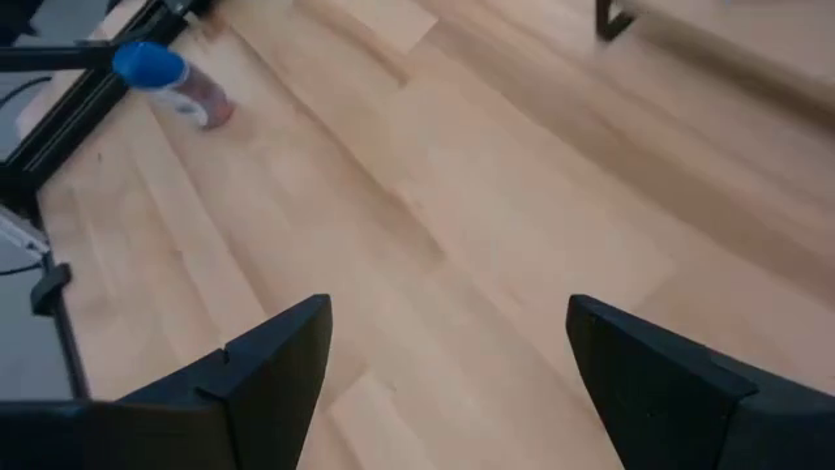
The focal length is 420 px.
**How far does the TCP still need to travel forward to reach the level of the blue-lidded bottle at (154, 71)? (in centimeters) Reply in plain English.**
To be level with the blue-lidded bottle at (154, 71), the gripper must still advance 29.9 cm.

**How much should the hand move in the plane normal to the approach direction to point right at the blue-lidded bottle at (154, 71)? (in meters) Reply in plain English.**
Aligning the claw with the blue-lidded bottle at (154, 71) in the end effector's frame takes 0.239 m to the left and 0.063 m up.

